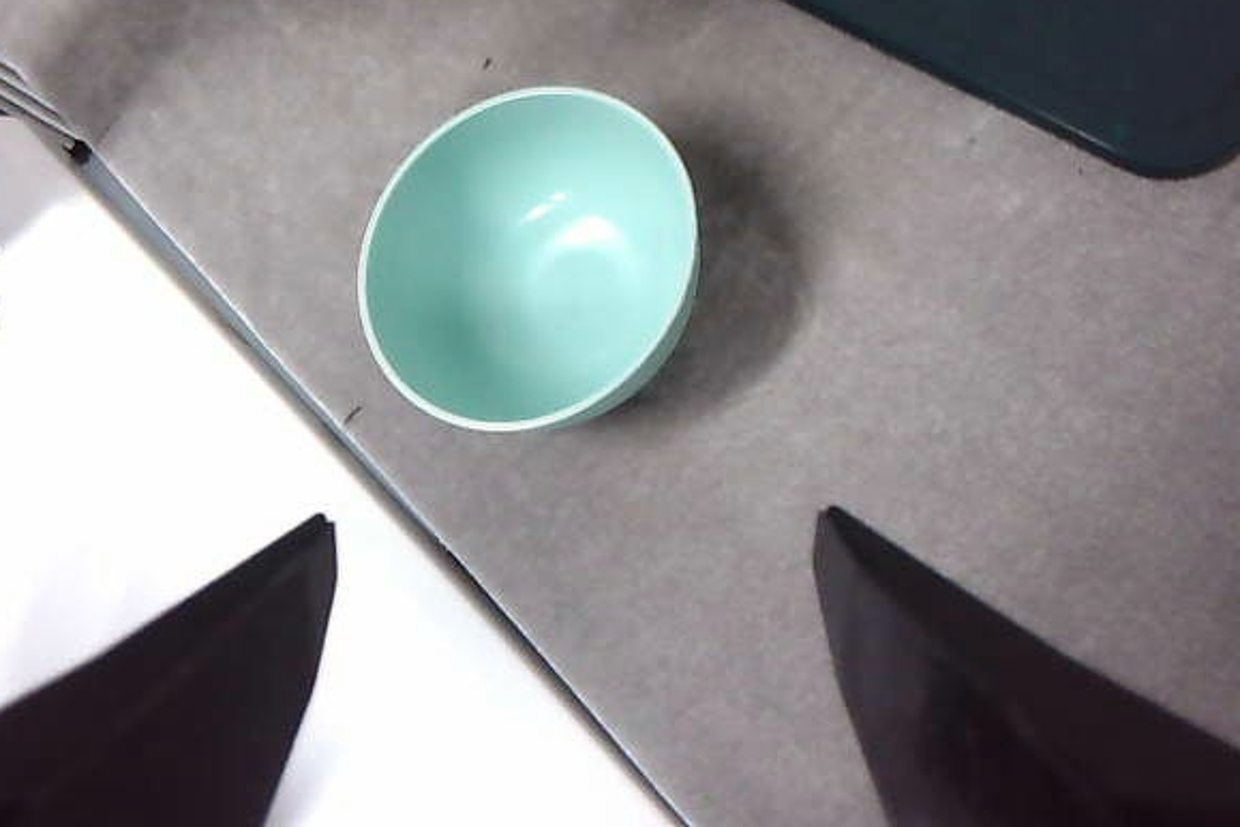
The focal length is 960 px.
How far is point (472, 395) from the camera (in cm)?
32.9
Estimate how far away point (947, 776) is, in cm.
8.8
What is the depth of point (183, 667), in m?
0.09
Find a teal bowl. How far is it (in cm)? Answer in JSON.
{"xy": [527, 260], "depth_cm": 37.2}
